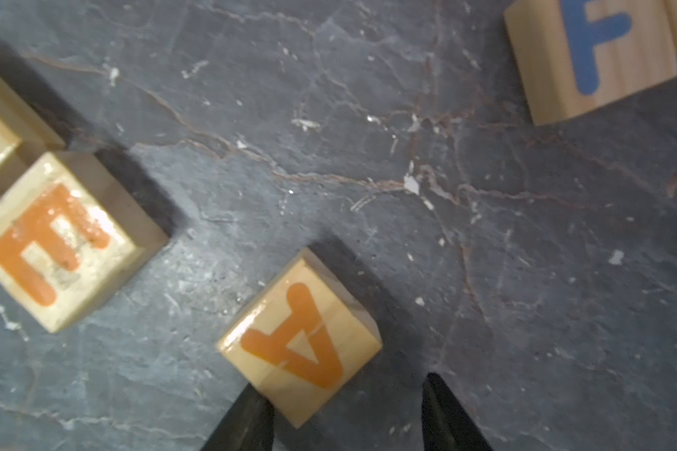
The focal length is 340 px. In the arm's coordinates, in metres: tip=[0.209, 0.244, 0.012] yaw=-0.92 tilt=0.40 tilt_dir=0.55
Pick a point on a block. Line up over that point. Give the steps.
Block: pixel (65, 237)
Where the gripper would land: (350, 390)
Gap right in the image ≈ -0.069 m
Gap up in the image ≈ 0.045 m
Image right, in the arm's axes = (cos(yaw), sin(yaw)) = (cos(-0.92), sin(-0.92)) = (0.606, -0.796)
Image up, in the arm's axes = (-sin(yaw), cos(yaw)) = (0.796, 0.606)
Move = gap right · image right + gap up · image up = -0.069 · (0.606, -0.796) + 0.045 · (0.796, 0.606) = (-0.006, 0.082) m
New position = tip + move = (0.209, 0.244) + (-0.006, 0.082) = (0.203, 0.326) m
Length of the move = √((-0.006)² + 0.082²) = 0.082 m
Lined up before moving (within 0.02 m)? 0.082 ≥ 0.02, so no
